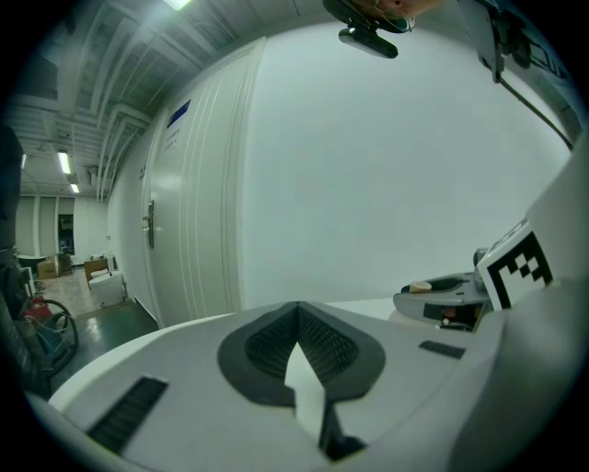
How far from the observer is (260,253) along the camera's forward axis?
1.251 feet

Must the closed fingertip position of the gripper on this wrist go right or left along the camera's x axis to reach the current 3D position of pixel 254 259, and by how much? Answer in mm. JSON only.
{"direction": "left", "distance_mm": 131}

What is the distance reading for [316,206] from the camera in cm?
32.7

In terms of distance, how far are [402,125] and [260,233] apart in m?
0.478

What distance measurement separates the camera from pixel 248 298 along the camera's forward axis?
1.327 ft

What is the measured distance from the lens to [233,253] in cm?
40.4

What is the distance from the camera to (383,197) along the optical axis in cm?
27.9

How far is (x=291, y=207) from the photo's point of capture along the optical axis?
34.7 centimetres

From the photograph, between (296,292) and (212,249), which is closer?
(296,292)

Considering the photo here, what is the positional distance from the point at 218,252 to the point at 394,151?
590 millimetres

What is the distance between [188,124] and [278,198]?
2.308 ft

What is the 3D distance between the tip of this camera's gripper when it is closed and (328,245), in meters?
0.225

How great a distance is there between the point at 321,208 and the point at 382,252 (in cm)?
17.3

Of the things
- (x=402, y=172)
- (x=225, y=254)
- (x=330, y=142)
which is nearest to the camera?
(x=402, y=172)

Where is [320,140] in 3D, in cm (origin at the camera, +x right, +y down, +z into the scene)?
(6.0, -24.4, 31.2)

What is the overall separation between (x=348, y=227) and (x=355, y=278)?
0.123m

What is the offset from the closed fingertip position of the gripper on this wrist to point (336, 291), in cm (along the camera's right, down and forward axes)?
(8.8, 8.4, 21.1)

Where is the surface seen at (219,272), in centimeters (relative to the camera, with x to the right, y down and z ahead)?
(-27.3, 12.8, 44.4)

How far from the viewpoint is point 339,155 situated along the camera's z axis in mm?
302

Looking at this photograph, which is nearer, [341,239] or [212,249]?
[341,239]

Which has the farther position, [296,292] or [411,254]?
[296,292]

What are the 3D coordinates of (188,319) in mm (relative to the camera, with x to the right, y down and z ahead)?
(-573, 439, 555)

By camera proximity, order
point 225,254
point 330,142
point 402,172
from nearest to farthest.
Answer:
point 402,172
point 330,142
point 225,254

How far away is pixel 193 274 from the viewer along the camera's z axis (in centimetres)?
49.9

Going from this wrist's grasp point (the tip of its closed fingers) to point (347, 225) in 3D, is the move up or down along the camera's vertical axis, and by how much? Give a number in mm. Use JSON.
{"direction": "up", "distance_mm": 78}

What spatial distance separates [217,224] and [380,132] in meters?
0.548

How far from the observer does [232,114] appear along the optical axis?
395 mm
